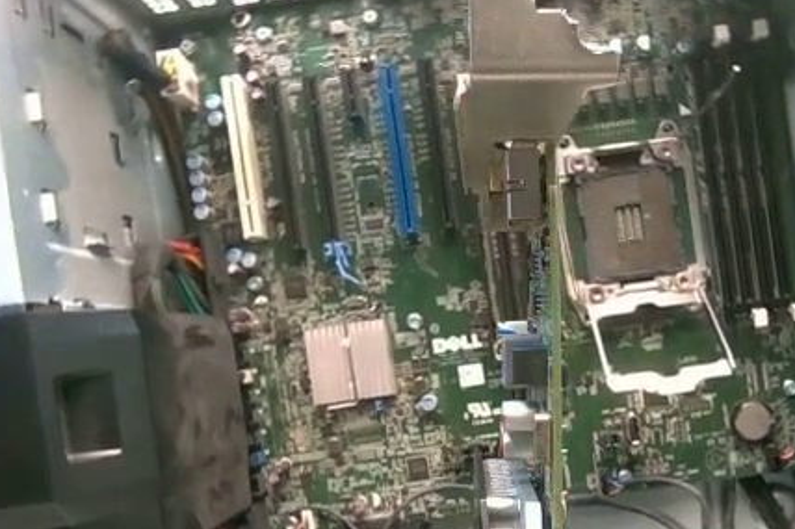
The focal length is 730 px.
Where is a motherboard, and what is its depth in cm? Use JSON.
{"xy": [385, 312], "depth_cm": 39.4}
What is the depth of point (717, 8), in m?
0.386
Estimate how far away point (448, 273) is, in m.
0.393
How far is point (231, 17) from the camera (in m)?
0.391
